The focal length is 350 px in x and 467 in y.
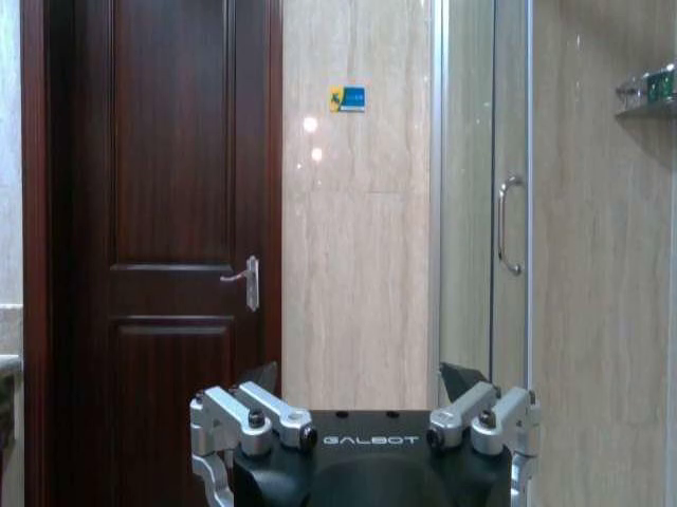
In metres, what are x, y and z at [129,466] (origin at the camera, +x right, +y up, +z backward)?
(-0.753, -0.547, -1.199)

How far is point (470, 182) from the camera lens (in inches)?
36.02

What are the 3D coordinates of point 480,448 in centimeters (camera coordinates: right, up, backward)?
(5.3, -5.4, -13.0)

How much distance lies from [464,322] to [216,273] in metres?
0.829

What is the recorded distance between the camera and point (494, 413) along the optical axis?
0.447 ft

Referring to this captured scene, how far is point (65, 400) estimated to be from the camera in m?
1.148

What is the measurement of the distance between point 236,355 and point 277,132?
596 mm

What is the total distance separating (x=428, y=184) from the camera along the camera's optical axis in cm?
114.0

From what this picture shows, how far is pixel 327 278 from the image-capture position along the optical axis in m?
1.133

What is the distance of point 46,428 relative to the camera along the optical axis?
108.4 centimetres

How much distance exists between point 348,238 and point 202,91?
0.650 meters

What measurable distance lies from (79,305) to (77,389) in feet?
0.724

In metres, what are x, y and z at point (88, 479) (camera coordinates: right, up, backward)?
(-0.897, -0.579, -1.195)

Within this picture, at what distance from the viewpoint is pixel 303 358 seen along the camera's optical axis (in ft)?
3.717

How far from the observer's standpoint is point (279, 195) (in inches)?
43.53

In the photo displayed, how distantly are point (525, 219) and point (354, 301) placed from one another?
57.7 centimetres

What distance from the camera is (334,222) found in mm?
1131

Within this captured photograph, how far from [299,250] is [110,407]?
799mm
